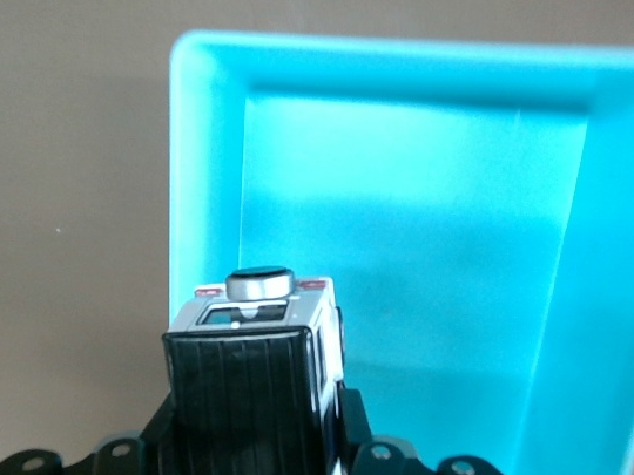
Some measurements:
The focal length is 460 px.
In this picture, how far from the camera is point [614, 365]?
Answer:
0.248 metres
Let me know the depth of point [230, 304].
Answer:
0.138 metres
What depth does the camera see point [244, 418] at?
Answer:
0.122 metres
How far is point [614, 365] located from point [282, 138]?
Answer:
0.236 metres
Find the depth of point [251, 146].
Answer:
0.311 metres
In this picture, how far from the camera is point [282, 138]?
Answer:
0.308 metres
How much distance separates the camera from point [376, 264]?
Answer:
0.320 metres
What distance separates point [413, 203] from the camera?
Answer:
0.310 metres
